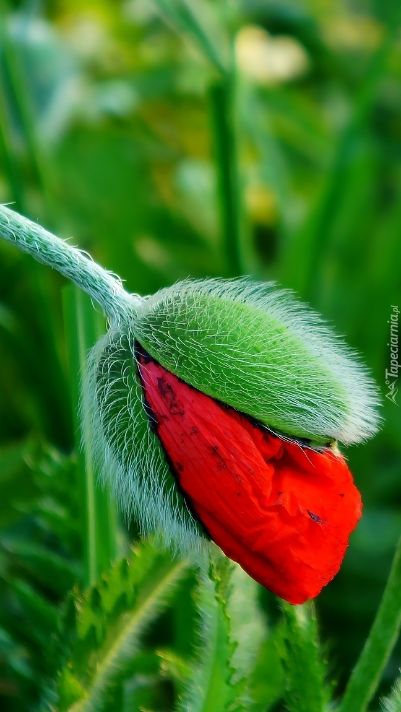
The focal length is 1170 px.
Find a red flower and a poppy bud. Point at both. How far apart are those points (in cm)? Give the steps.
Red flower: at (255, 487), depth ≈ 10.5 cm
Poppy bud: at (236, 428), depth ≈ 10.8 cm
Difference across the image ≈ 0.5 cm
Depth difference = 10.8 - 10.5 = 0.3 cm
Distance = √(difference across the image² + depth difference²) = √(0.5² + 0.3²) = 0.6 cm
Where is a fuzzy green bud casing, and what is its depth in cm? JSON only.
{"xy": [260, 358], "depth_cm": 11.1}
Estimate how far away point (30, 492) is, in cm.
15.8
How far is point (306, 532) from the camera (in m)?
0.105
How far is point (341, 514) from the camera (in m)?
0.105
